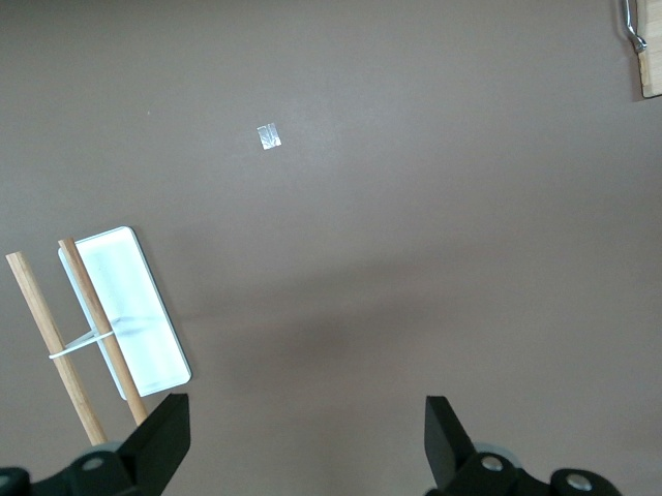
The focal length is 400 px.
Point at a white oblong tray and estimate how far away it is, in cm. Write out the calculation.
Location: (114, 258)
Edges: (103, 233), (166, 388)
Size in pixels = sqrt((166 - 103)^2 + (388 - 233)^2) = 167 px
Actual size: about 24.0 cm
Distance = focal length * actual size / size in pixels = 400 * 24.0 / 167 = 57.5 cm
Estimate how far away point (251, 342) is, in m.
0.583
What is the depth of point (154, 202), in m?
0.546
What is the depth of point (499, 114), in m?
0.541
